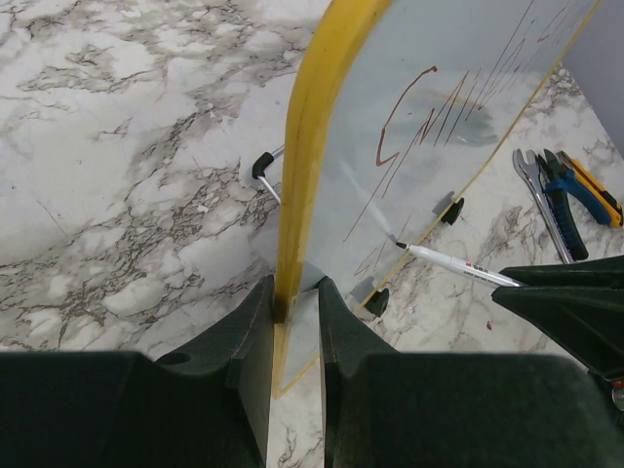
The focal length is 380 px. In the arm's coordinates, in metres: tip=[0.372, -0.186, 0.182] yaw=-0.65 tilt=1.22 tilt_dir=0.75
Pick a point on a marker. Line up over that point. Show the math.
Marker: at (455, 265)
Where the gripper would land: (297, 287)
Error right in the image ~ 0.124 m
Error up in the image ~ 0.030 m
Image right, in the arm's axes = (cos(yaw), sin(yaw)) = (cos(-0.65), sin(-0.65)) = (0.796, -0.605)
Image up, in the arm's axes = (-sin(yaw), cos(yaw)) = (0.605, 0.796)
Move = error right * image right + error up * image up = 0.124 * (0.796, -0.605) + 0.030 * (0.605, 0.796) = (0.117, -0.051) m
New position = tip + move = (0.372, -0.186) + (0.117, -0.051) = (0.489, -0.237) m
Distance to move = sqrt(0.117**2 + (-0.051)**2) = 0.128 m
Lined up before moving (within 0.02 m)? 0.128 >= 0.02, so no
